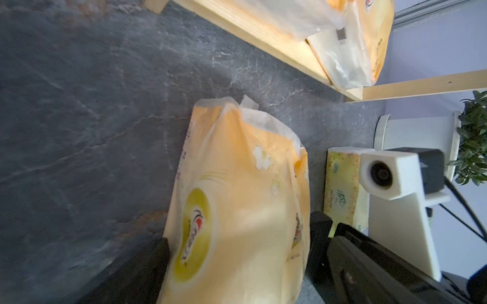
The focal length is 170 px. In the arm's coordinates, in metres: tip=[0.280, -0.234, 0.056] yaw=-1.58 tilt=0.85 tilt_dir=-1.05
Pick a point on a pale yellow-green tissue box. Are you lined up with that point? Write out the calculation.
Pale yellow-green tissue box: pixel (347, 198)
Spot straight below the gripper: (207, 220)
Gap right in the picture ≈ 0.193 m
Gap up in the picture ≈ -0.022 m (measured in the arm's xy plane; from this camera angle, the point appears above the landing spot)
Picture right, in the arm's axes = (cos(yaw), sin(yaw)) = (cos(-1.58), sin(-1.58)) = (-0.009, -1.000)
Picture up, in the arm's axes = (-sin(yaw), cos(yaw)) = (1.000, -0.009)
Move = gap right × picture right + gap up × picture up = 0.193 × (-0.009, -1.000) + (-0.022) × (1.000, -0.009) = (-0.024, -0.193) m
Goal = tip + move = (0.280, -0.234) + (-0.024, -0.193) = (0.256, -0.427) m
Length of the move = √((-0.024)² + (-0.193)²) = 0.194 m
Lined up (within 0.02 m)? 0.194 ≥ 0.02, so no
